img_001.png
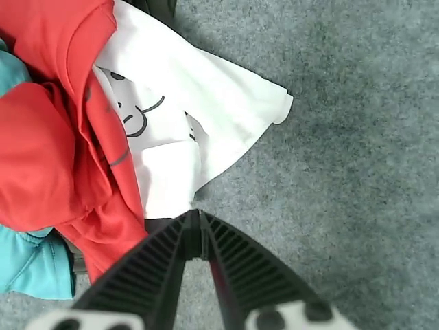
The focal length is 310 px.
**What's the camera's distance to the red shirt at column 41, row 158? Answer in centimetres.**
17.8

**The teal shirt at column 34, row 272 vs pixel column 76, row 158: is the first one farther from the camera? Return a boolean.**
True

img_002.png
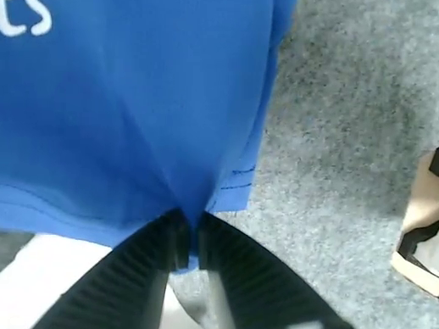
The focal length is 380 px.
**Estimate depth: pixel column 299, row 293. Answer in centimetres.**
9.2

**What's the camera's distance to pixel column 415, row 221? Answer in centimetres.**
22.3

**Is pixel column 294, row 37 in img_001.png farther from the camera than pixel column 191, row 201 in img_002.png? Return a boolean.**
True

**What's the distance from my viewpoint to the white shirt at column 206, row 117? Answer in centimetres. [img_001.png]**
23.2

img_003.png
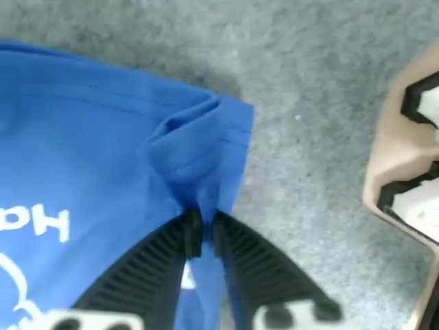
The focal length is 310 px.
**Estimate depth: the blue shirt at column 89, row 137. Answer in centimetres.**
14.5

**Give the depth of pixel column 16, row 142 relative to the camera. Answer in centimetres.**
14.1

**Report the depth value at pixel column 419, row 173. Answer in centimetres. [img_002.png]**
20.6

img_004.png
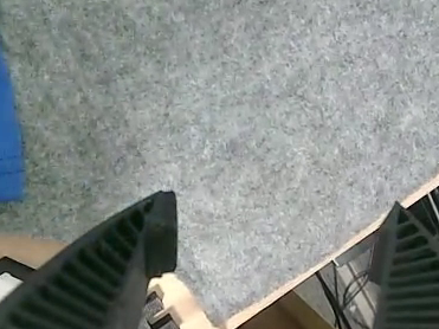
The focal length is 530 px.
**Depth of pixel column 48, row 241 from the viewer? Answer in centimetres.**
23.3

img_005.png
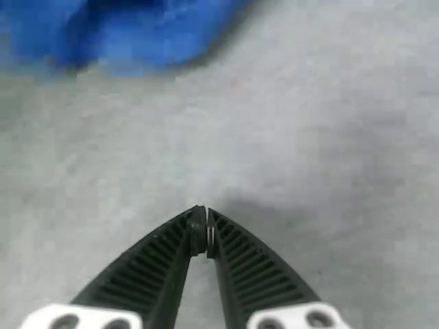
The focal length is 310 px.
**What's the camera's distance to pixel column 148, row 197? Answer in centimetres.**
14.9

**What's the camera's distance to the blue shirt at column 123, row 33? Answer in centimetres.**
15.3

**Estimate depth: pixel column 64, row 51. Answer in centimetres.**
14.9

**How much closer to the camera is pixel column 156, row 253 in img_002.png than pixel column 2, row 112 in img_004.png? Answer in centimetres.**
10.6

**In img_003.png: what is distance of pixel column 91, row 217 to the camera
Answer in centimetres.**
15.7

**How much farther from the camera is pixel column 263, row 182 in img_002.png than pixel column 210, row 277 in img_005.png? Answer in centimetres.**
3.0

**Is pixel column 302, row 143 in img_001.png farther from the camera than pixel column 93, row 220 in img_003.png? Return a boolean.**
True

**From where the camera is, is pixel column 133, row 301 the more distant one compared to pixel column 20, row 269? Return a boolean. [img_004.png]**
False

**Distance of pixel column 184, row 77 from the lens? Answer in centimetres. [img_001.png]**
22.5

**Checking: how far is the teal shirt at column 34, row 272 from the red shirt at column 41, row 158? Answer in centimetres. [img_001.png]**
12.6

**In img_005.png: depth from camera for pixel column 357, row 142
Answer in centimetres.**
16.4

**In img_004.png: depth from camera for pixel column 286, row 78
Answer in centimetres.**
25.0

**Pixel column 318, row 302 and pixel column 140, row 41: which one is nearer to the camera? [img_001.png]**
pixel column 318, row 302

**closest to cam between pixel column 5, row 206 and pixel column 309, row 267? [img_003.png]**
pixel column 5, row 206

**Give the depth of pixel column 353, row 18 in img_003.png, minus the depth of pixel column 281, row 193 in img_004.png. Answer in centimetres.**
-11.9

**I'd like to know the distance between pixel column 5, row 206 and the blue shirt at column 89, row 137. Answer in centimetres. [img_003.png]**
5.4

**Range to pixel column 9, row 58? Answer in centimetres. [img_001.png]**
20.2

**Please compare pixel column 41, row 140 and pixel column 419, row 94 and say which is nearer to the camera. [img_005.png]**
pixel column 41, row 140

